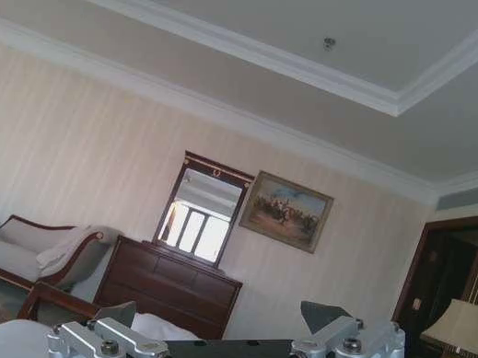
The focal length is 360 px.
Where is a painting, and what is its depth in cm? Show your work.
Location: (285, 211)
Edge pixels: (250, 198), (322, 225)
Span in pixels = sqrt((322 - 250)^2 + (225 - 198)^2) = 77 px
Actual span: about 78.5 cm
Distance = focal length * actual span / span in pixels = 360 * 78.5 / 77 = 367.0 cm
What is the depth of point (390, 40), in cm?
222.2
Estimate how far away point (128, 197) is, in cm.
371.4
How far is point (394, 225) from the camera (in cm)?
369.3
